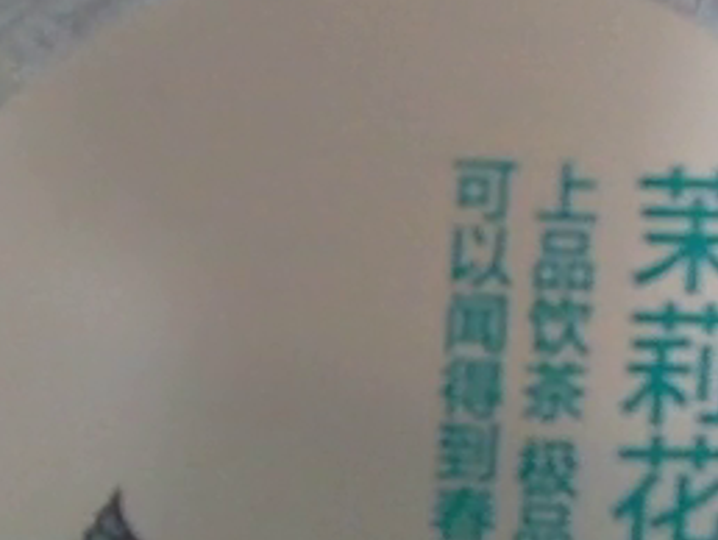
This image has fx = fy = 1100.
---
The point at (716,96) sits 4.8 centimetres from the camera.
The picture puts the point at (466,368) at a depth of 4.9 centimetres.
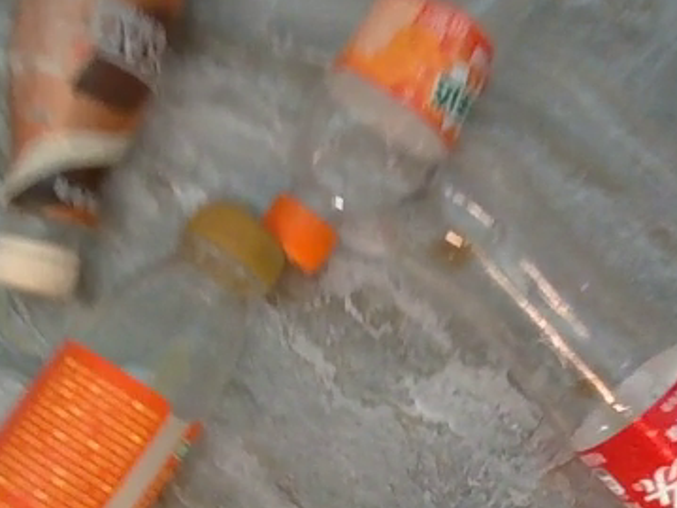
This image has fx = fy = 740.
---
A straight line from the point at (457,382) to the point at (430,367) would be 1.3 centimetres long.
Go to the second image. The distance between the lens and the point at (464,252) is 32.2 centimetres.
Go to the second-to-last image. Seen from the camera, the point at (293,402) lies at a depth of 4.9 centimetres.
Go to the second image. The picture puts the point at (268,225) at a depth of 28.7 centimetres.
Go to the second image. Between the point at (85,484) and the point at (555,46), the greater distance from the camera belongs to the point at (555,46).
